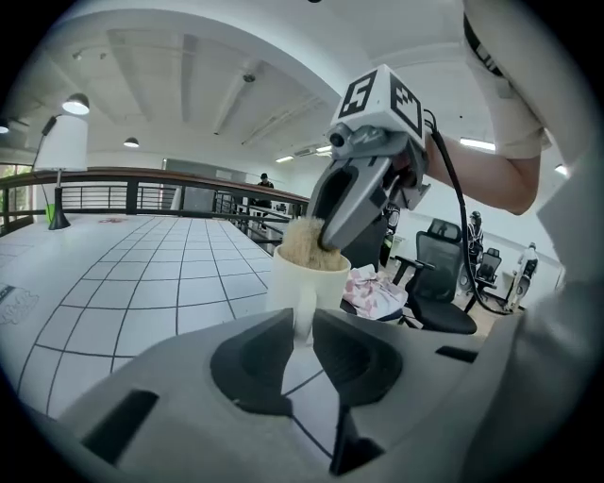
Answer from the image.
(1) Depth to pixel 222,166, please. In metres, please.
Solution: 5.130 metres.
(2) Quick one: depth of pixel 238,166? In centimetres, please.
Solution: 548.8 centimetres.
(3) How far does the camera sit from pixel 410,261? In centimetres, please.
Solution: 79.2 centimetres.
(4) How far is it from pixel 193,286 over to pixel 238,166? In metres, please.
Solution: 6.766 metres.
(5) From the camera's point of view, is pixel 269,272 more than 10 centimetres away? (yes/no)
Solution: Yes.
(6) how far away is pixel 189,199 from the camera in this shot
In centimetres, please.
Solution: 491.5 centimetres.
